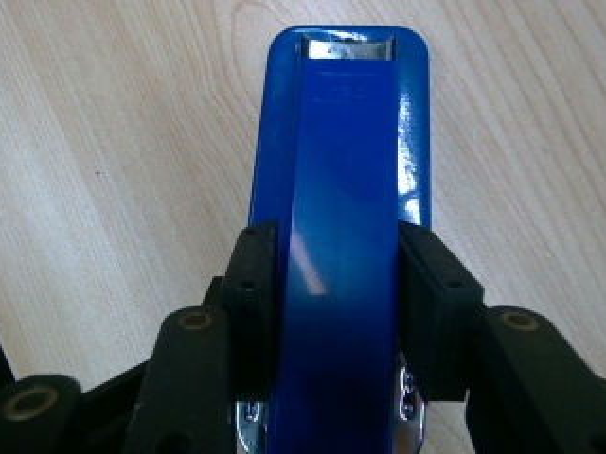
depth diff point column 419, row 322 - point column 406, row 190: -25 mm
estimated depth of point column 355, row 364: 80 mm
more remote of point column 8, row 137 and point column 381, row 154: point column 8, row 137
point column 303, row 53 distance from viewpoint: 114 mm
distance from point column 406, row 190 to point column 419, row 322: 37 mm
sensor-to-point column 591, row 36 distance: 127 mm
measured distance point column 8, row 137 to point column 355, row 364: 141 mm
